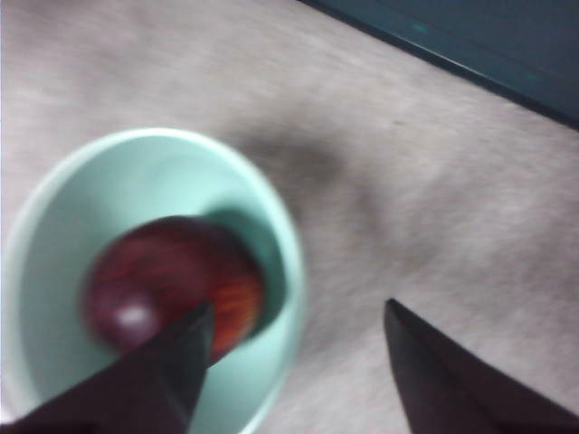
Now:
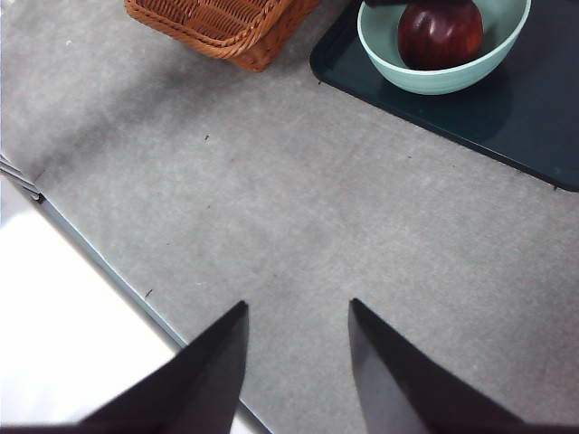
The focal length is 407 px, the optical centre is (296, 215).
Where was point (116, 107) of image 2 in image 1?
out of view
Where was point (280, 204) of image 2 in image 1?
hidden
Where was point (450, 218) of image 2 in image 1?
[477, 245]
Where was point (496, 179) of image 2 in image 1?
[563, 166]
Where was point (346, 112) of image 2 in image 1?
[277, 35]
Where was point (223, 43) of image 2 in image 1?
out of view
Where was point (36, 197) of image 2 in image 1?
out of view
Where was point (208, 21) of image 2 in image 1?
out of view
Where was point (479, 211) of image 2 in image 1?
[530, 231]
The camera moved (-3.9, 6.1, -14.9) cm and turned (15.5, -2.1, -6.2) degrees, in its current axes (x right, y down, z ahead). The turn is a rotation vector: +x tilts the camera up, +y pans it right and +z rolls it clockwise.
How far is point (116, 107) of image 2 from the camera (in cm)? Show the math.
Same point in image 1: out of view, so can't triangulate
Estimated depth ≈ 46.3 cm
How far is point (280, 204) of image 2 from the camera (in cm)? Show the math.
Same point in image 1: hidden, so can't triangulate
Estimated depth ≈ 34.7 cm
